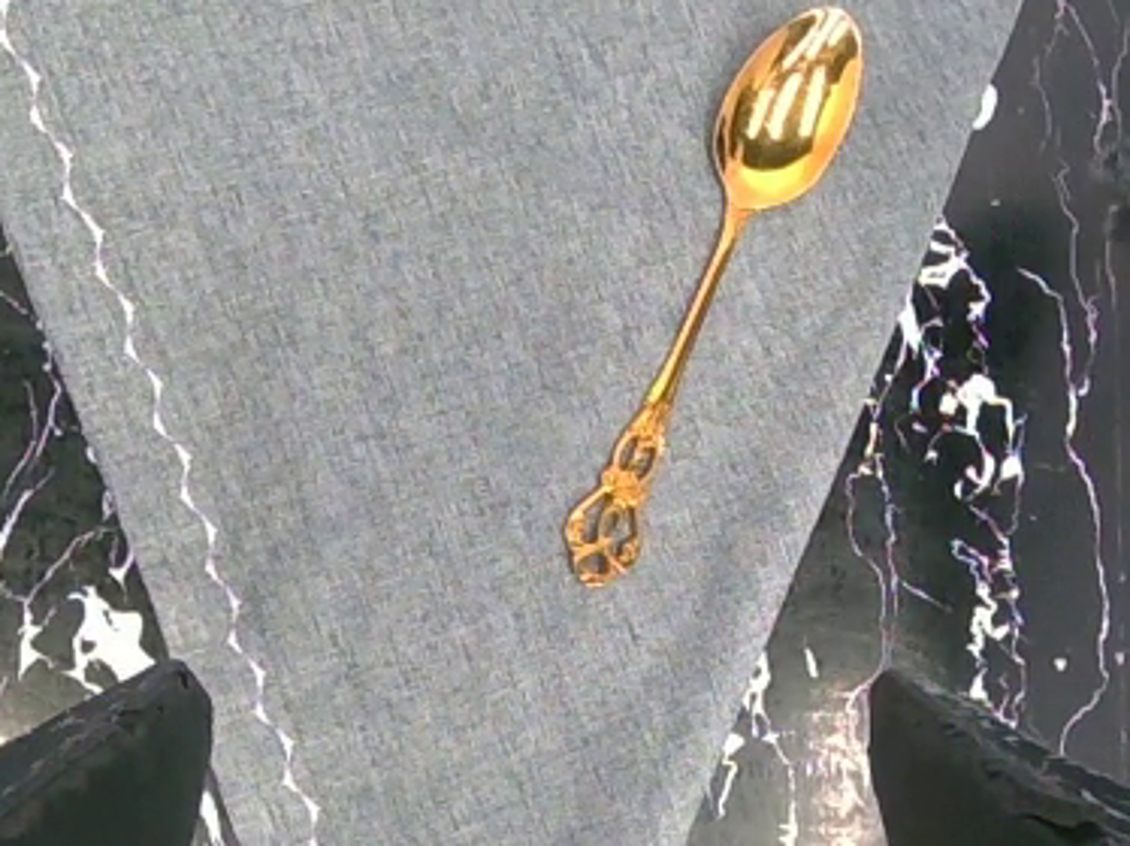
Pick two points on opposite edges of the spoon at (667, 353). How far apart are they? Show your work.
True span ~ 20.0 cm
Edge pixels: (569, 555), (836, 10)
Span in pixels = sqrt((836 - 569)**2 + (555 - 10)**2) = 607 px
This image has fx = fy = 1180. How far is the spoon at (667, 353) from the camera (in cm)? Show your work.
Distance from the camera = focal length * true span / span in pixels = 1180 * 20.0 / 607 = 38.9 cm
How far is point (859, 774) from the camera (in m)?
0.401
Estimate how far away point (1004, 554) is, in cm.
42.4
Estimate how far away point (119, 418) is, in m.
0.337
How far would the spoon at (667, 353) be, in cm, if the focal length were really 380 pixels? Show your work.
Distance from the camera = focal length * true span / span in pixels = 380 * 20.0 / 607 = 12.5 cm
